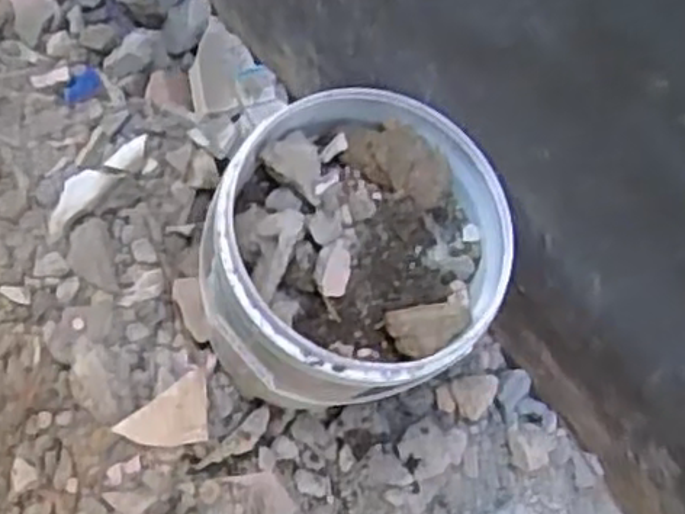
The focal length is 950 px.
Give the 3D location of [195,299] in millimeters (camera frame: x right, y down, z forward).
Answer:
(-194, 56, 1244)

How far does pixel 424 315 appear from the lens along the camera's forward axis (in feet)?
3.30

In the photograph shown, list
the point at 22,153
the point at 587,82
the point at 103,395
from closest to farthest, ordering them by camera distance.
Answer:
the point at 587,82 → the point at 103,395 → the point at 22,153

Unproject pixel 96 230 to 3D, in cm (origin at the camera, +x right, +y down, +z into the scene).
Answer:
(-33.0, -3.6, 127.2)

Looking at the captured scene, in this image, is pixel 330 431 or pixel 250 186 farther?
pixel 330 431

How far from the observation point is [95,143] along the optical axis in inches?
52.47

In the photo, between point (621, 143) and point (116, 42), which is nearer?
point (621, 143)

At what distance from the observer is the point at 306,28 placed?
4.124ft

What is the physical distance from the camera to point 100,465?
1149mm

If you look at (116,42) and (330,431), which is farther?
(116,42)

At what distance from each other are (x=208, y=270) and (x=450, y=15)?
448 mm

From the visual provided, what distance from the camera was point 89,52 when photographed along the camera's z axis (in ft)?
4.61

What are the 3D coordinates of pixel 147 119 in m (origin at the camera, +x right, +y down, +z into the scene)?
(-0.276, -0.193, 1.350)

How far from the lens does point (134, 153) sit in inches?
51.96

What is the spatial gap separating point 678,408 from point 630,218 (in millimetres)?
237

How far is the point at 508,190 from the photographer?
1.02m

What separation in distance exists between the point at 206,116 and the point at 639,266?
2.221ft

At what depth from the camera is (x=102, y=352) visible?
1203 millimetres

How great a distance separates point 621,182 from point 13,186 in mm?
822

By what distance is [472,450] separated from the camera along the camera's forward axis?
128.2 cm

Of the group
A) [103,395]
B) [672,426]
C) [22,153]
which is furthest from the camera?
[22,153]

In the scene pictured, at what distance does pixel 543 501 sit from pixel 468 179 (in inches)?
19.73

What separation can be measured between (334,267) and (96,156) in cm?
49.6
